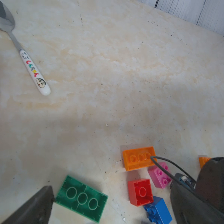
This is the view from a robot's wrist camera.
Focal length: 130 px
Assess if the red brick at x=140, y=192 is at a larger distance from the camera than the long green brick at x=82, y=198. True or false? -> True
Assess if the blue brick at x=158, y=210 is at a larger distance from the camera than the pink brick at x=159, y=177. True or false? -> False
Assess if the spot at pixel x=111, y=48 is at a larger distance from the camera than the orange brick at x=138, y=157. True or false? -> True
